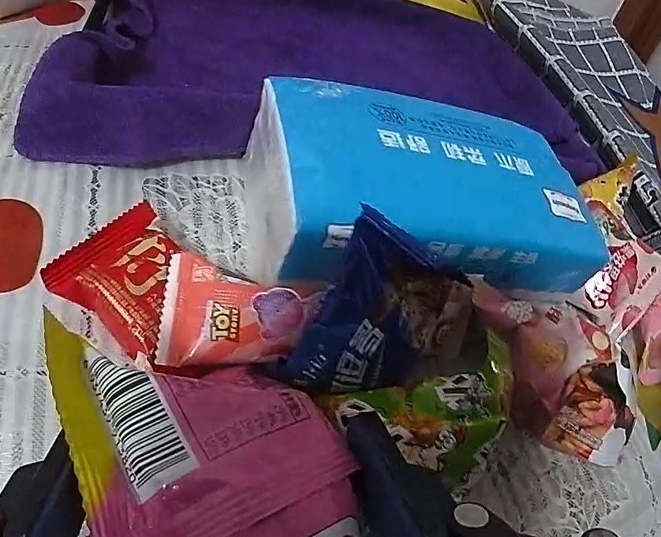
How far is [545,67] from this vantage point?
36.5 centimetres

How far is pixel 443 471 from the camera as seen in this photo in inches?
5.09

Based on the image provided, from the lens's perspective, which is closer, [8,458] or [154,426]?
[154,426]

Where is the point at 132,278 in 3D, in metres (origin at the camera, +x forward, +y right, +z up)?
(0.156, -0.067, -0.003)

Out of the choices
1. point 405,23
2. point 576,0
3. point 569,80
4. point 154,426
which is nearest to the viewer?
point 154,426

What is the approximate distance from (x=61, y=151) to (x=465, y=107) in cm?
27.5

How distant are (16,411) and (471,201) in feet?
0.589

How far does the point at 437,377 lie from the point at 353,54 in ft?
0.898

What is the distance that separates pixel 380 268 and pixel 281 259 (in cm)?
3.5

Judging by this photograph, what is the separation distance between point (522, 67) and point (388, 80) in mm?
129

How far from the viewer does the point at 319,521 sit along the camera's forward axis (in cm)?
8.7

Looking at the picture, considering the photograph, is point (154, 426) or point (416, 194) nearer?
point (154, 426)

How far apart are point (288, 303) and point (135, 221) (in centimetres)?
7.0

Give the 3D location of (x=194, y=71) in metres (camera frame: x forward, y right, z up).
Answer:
(0.274, -0.079, 0.123)

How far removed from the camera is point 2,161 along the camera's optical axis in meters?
0.194

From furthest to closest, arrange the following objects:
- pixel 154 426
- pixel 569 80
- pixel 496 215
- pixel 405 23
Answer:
pixel 405 23 > pixel 569 80 > pixel 496 215 > pixel 154 426

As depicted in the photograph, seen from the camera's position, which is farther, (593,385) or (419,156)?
(419,156)

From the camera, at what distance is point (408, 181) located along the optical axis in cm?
17.1

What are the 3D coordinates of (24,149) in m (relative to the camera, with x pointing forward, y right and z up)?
(0.196, -0.144, 0.061)

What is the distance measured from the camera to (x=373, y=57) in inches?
13.74

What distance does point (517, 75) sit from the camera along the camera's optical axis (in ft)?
1.185

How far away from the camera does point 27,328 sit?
15.2 centimetres

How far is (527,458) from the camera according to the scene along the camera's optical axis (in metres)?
0.185
